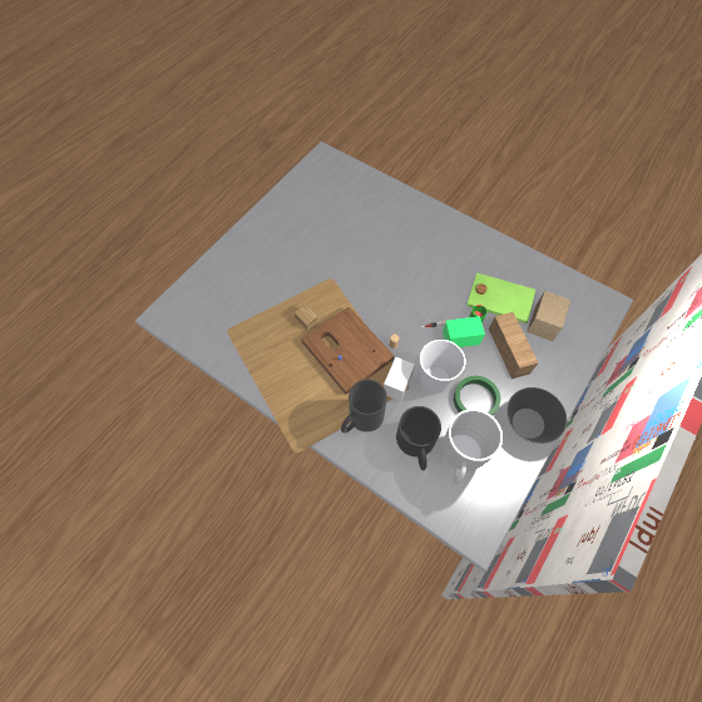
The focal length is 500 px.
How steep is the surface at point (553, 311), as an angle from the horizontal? About 0 deg
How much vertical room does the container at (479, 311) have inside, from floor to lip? About 3 centimetres
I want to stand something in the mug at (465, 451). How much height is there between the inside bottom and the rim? About 12 centimetres
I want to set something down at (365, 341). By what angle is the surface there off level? About 0 deg
